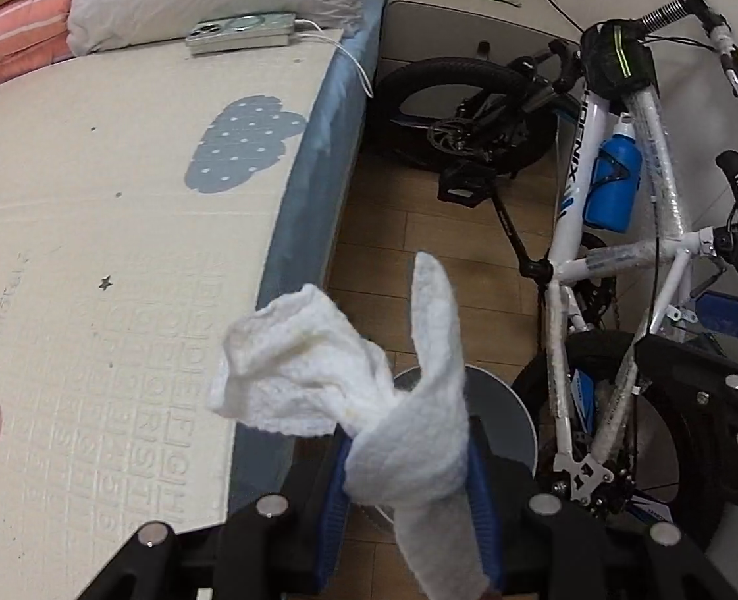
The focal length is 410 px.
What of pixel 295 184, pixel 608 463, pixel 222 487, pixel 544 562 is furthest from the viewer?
pixel 608 463

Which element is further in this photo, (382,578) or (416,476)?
(382,578)

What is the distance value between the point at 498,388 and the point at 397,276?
17.04 inches

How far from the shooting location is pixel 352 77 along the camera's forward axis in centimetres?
48.5

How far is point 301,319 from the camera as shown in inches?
4.54

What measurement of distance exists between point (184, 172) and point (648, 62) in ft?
2.089

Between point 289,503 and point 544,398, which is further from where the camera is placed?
point 544,398

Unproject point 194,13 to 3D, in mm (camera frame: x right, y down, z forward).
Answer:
(-270, -427, 448)

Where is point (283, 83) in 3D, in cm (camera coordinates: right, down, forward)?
(-10.3, -25.0, 41.3)

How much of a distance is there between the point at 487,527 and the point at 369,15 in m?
0.782

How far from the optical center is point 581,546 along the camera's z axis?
0.182ft

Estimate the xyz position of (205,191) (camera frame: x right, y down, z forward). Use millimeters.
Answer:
(-141, -94, 318)

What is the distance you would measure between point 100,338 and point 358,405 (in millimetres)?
246

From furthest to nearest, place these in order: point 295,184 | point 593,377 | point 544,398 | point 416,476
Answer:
point 544,398 > point 593,377 > point 295,184 > point 416,476

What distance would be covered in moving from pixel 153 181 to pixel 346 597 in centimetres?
67.2

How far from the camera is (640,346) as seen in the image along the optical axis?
122 millimetres

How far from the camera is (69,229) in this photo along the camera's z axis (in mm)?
298

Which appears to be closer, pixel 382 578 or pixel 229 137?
pixel 229 137

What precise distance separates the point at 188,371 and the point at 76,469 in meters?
0.113

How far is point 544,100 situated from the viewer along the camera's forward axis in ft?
1.994

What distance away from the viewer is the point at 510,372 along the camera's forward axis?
0.779 m

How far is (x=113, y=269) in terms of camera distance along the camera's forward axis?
0.278 metres

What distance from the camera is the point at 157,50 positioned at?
483 millimetres
